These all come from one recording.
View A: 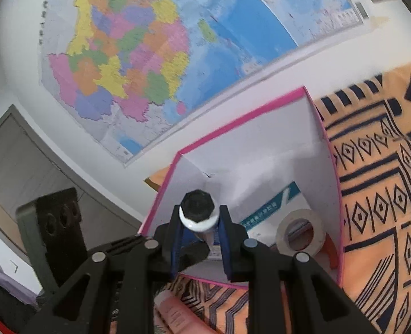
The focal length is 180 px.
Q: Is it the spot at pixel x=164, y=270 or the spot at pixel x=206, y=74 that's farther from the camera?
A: the spot at pixel x=206, y=74
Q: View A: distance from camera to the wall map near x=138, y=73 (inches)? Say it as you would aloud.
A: thirteen inches
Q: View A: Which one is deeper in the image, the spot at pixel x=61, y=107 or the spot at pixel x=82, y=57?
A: the spot at pixel x=61, y=107
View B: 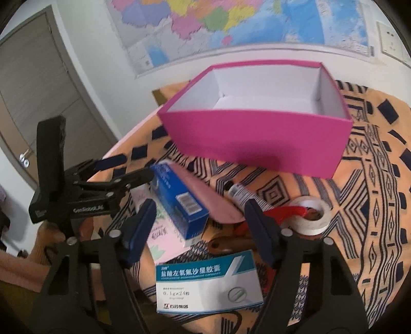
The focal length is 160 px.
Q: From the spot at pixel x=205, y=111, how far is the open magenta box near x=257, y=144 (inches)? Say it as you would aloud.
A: three inches
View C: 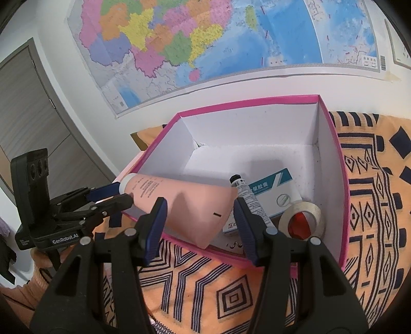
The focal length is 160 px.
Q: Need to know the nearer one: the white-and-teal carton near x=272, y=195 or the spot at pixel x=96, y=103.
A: the white-and-teal carton near x=272, y=195
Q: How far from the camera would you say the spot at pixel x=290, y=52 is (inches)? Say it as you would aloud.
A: seven inches
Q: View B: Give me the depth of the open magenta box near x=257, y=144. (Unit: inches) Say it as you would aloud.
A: eight inches
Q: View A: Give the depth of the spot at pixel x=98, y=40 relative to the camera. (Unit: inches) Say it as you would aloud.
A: eleven inches
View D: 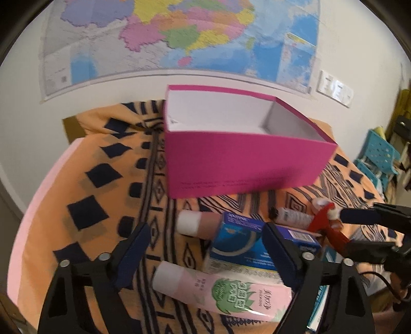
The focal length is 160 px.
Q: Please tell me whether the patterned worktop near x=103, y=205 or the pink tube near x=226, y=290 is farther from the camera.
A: the patterned worktop
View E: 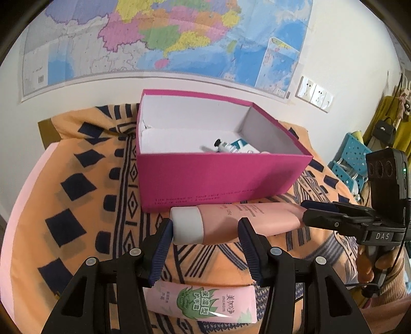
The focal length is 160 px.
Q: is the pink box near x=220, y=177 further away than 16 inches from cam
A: no
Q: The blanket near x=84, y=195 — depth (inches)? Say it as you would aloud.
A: eight inches
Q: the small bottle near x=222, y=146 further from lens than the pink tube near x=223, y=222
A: yes
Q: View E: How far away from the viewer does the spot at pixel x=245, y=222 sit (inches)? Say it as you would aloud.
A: four inches
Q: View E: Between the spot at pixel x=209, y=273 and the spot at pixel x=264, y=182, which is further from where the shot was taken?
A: the spot at pixel x=264, y=182
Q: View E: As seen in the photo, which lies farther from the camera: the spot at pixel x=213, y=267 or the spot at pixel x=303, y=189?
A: the spot at pixel x=303, y=189
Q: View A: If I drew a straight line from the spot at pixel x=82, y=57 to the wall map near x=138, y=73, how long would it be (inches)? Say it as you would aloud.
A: eight inches
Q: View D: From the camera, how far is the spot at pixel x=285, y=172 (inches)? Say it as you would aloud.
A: nine inches
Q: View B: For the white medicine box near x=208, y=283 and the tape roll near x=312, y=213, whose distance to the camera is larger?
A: the tape roll
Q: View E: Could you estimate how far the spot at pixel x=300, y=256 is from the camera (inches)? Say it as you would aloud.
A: eight inches
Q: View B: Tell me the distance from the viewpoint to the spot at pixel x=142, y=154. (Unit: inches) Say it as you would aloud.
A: fifteen inches
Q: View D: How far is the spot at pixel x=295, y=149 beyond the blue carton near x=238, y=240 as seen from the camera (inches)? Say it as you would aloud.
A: three inches
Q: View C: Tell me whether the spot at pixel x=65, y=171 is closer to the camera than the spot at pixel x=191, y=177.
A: no
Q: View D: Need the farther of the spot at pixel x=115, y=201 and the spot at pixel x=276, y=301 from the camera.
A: the spot at pixel x=115, y=201
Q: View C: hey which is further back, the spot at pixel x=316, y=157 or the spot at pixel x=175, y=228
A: the spot at pixel x=316, y=157
